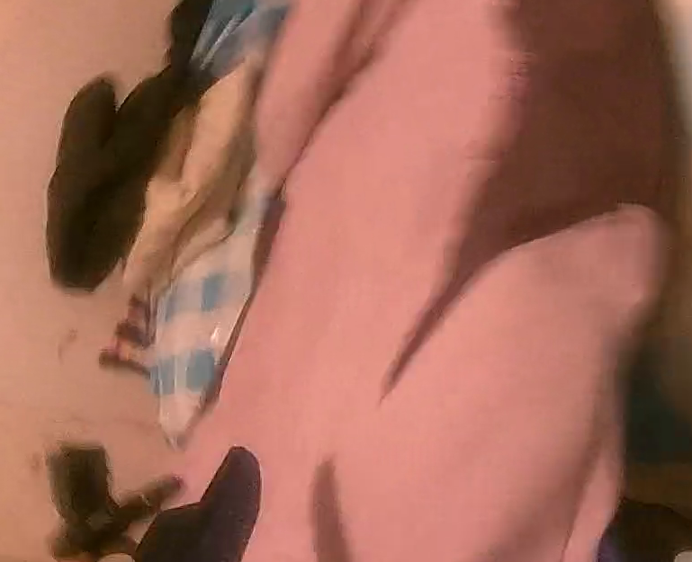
<question>Tell me which of the spot at pixel (x=89, y=48) and the spot at pixel (x=214, y=106) is more distant from the lens.</question>
<answer>the spot at pixel (x=89, y=48)</answer>
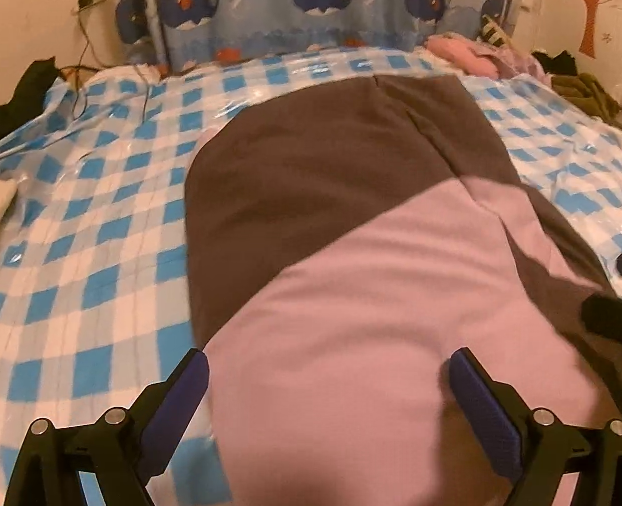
<question>Tell me which of the spot at pixel (x=236, y=33) and the spot at pixel (x=201, y=450) is more distant from the lens.</question>
<answer>the spot at pixel (x=236, y=33)</answer>
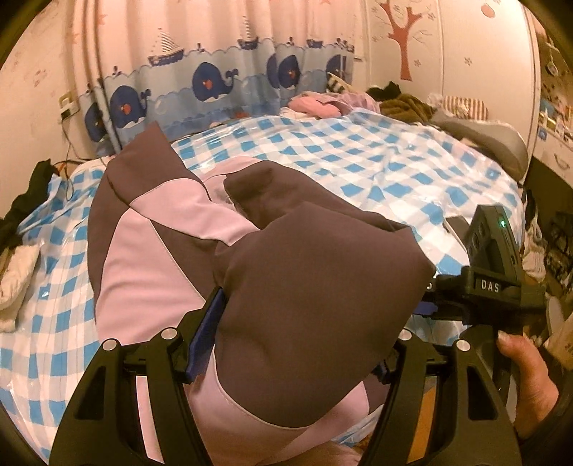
<question>Tell me which of the spot at pixel (x=466, y=219) and the spot at pixel (x=350, y=124) is more distant from the lens.</question>
<answer>the spot at pixel (x=350, y=124)</answer>
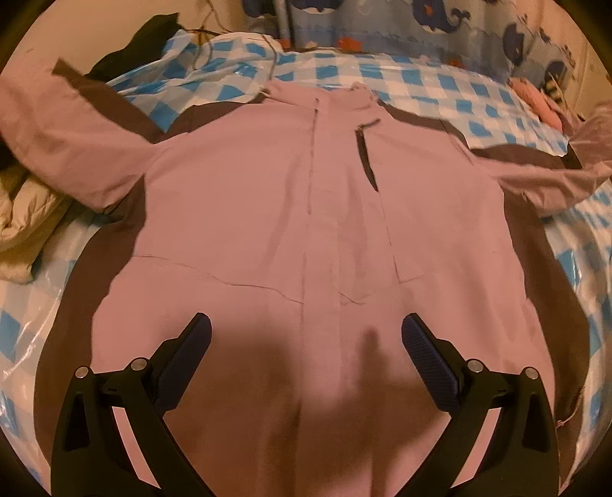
<question>Tell me which of the spot at pixel (x=117, y=179) and the spot at pixel (x=474, y=178) is more distant from the lens.</question>
<answer>the spot at pixel (x=474, y=178)</answer>
